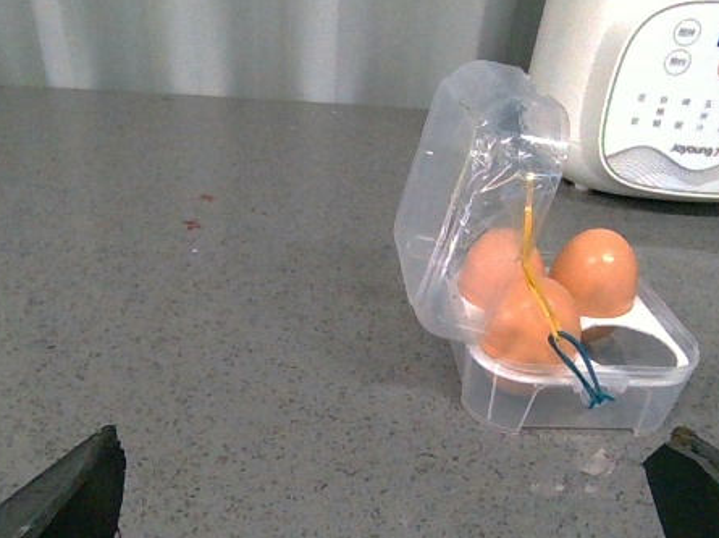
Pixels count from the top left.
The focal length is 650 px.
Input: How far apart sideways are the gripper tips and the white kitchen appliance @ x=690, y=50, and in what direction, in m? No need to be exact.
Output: 0.23 right
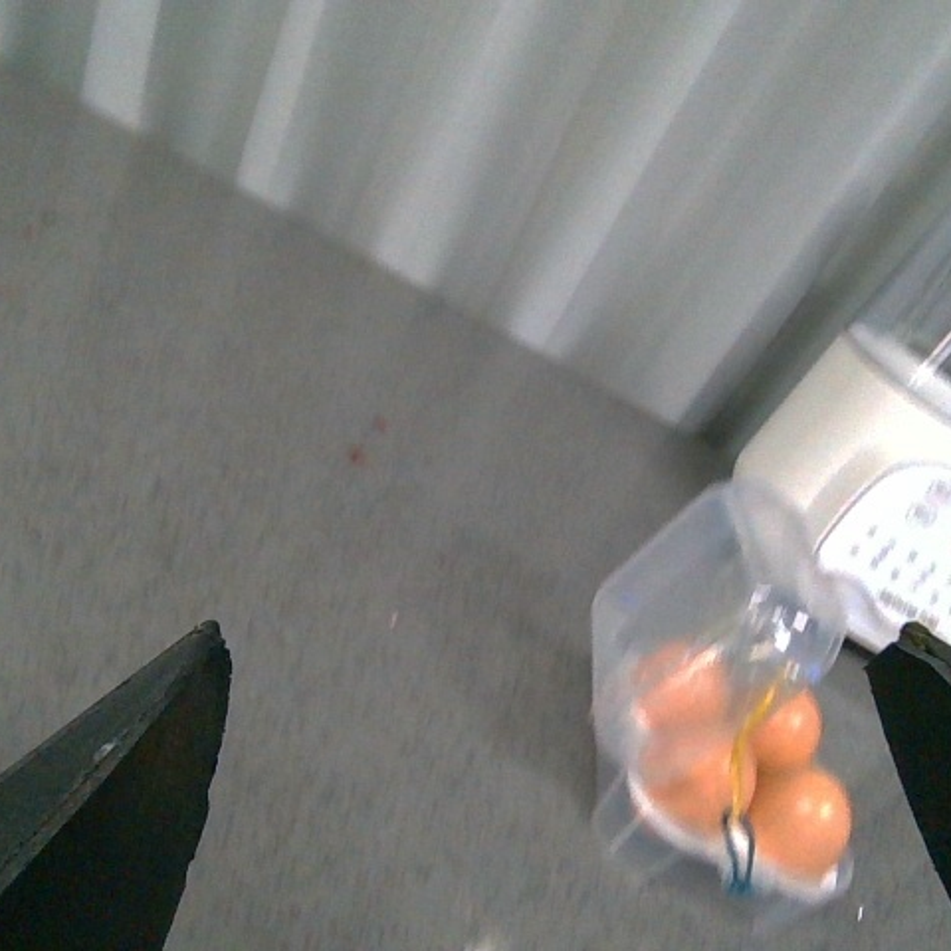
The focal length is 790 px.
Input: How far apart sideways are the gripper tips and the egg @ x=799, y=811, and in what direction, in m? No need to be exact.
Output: 0.11 right
